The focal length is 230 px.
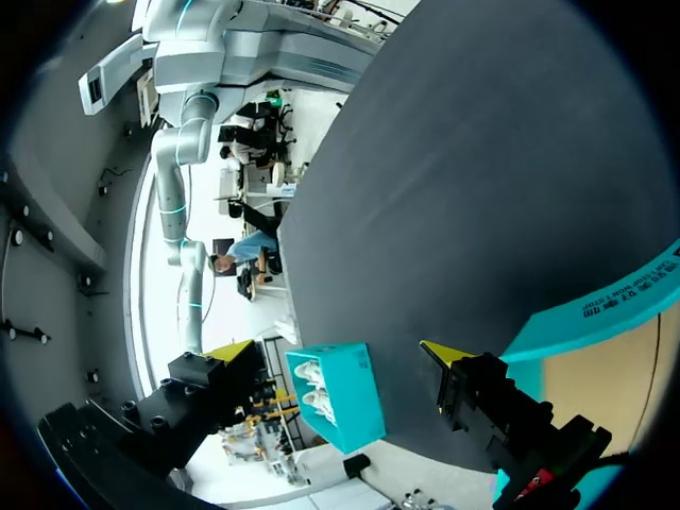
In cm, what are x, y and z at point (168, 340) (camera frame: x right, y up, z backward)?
(-242.5, -115.0, -239.2)

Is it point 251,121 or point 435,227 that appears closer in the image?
point 435,227

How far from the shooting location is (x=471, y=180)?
0.931 ft

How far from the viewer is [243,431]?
2.33m

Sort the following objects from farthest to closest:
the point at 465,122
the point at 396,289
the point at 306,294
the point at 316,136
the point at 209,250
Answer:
the point at 209,250 → the point at 316,136 → the point at 306,294 → the point at 396,289 → the point at 465,122

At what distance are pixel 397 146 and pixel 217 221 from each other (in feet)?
11.62

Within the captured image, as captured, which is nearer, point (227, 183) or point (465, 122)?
point (465, 122)

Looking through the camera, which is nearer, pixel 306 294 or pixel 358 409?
pixel 358 409

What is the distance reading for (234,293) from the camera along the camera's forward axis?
9.870 ft

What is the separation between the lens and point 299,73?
0.63 meters

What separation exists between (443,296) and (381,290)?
168mm

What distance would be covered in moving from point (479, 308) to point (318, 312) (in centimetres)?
62.7

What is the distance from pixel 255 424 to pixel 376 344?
3.13 metres

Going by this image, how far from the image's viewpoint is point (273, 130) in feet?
11.52

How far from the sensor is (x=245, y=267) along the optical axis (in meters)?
2.92

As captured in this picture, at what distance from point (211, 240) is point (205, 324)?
50.96 inches

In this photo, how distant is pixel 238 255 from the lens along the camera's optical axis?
2182 millimetres

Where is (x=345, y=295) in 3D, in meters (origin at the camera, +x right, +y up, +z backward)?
(0.024, -0.103, -0.644)

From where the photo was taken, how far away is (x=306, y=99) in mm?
2771

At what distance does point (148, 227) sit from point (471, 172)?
4.15 meters

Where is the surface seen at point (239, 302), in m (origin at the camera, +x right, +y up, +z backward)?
(-1.421, -0.609, -3.004)

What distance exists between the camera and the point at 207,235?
10.212ft

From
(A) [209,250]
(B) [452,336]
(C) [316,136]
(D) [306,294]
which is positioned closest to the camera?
(B) [452,336]
